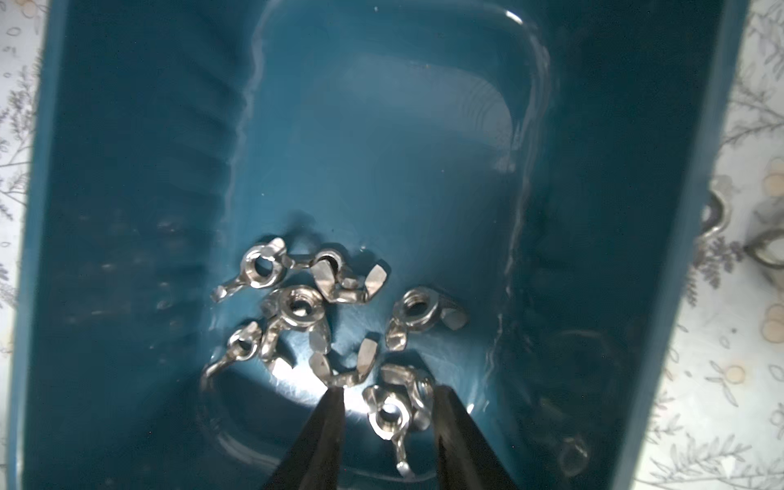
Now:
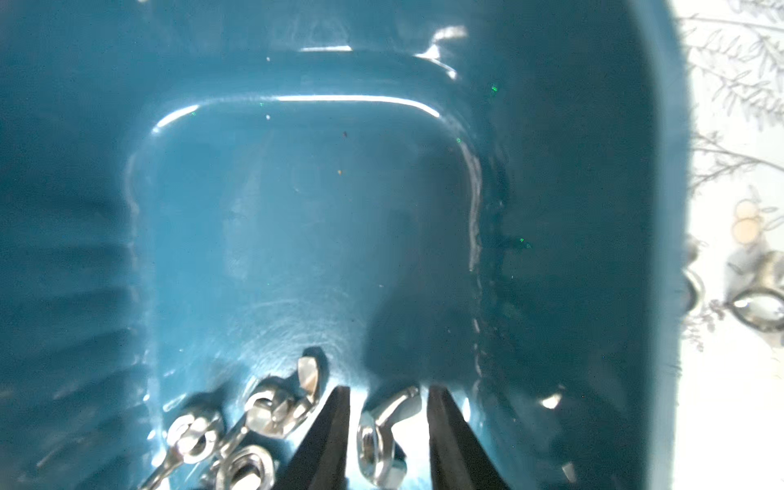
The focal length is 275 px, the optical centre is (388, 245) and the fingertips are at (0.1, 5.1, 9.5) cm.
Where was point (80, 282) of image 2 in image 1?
[209, 106]
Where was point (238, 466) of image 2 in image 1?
[295, 299]
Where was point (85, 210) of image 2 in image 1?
[221, 48]
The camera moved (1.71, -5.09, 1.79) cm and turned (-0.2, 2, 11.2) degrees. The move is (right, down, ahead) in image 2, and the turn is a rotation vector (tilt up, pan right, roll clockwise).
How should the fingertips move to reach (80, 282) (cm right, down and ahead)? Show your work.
Match in image 1: (209, 106)
Lens distortion: small, but non-square pixels can throw off triangulation
Depth ~ 9.4 cm
Right of the camera = (x - centre x) * depth / focal length = (80 - 388) * 9.4 / 275 = -10.5 cm
Down from the camera = (y - centre y) * depth / focal length = (282 - 245) * 9.4 / 275 = 1.3 cm
Offset = (right, down, depth) - fingertips = (-10.5, 1.3, 9.4) - (0.1, 5.1, 9.5) = (-10.6, -3.8, -0.1) cm
Is that point where the fingertips would close? no
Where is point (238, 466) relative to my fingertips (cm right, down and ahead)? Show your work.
Match in image 1: (295, 299)
Lens distortion: small
Without the rotation = (295, 299) rotated by (0.2, -2, -11.2) degrees = (297, 317)
Disparity in y = 317 - 466 = -149 px
Pixels from centre = 317 - 245 = 72 px
Depth = (focal length * move down - pixels from centre * move ahead) / disparity = (275 * (-5.09) - 72 * 1.79) / (-149) = (-1399.75 - 128.88) / (-149) = -1528.63 / (-149) = 10.3 cm
Right of the camera ~ -5.6 cm
Down from the camera ~ 7.7 cm
Offset = (right, down, depth) - fingertips = (-5.6, 7.7, 10.3) - (0.1, 5.1, 9.5) = (-5.7, 2.6, 0.8) cm
Is that point where the fingertips would close? no
